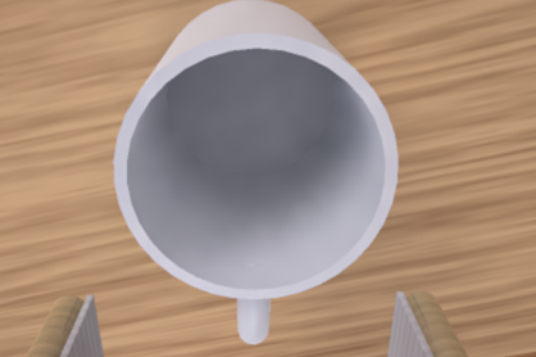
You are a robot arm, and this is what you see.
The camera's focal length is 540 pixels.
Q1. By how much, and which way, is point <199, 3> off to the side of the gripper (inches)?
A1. left 0.6 inches

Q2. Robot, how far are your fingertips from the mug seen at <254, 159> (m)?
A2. 0.105 meters

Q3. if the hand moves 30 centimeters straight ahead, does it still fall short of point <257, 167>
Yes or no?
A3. no

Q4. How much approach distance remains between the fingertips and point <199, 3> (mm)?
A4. 109 millimeters

